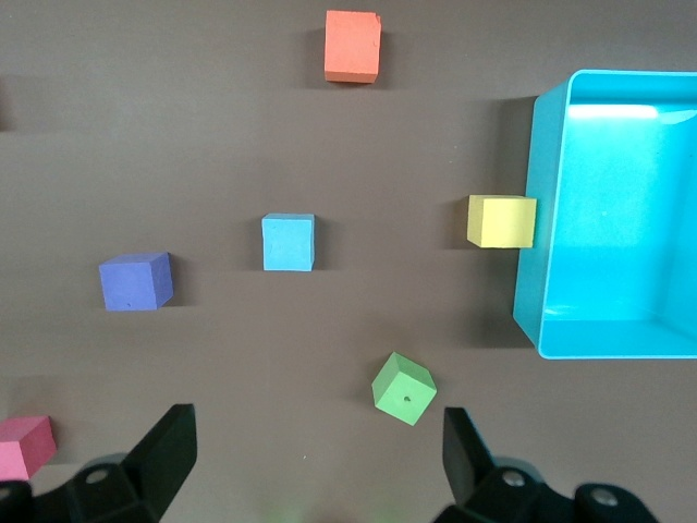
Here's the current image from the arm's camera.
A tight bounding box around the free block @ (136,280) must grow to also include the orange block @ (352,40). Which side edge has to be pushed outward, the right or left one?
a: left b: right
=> b
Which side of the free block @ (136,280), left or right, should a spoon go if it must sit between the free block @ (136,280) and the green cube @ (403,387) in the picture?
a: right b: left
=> a
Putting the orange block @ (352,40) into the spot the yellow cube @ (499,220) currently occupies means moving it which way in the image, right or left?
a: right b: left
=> a
